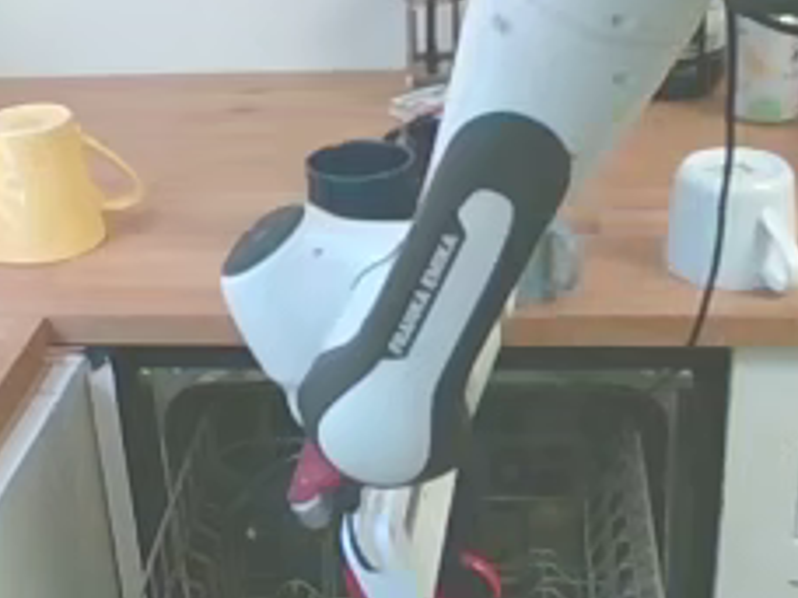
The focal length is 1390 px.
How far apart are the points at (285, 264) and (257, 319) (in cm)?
4.2
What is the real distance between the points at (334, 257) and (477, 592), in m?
0.309
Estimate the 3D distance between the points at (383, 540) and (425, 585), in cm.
5.3
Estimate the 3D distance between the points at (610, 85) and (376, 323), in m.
0.176
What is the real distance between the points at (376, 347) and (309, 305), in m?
0.118
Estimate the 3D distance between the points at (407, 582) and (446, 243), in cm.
28.7
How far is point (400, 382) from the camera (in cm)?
74.9
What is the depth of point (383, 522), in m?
0.883
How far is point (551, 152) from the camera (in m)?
0.667
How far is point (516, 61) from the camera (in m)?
0.672
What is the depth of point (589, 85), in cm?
66.7
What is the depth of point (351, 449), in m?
0.776
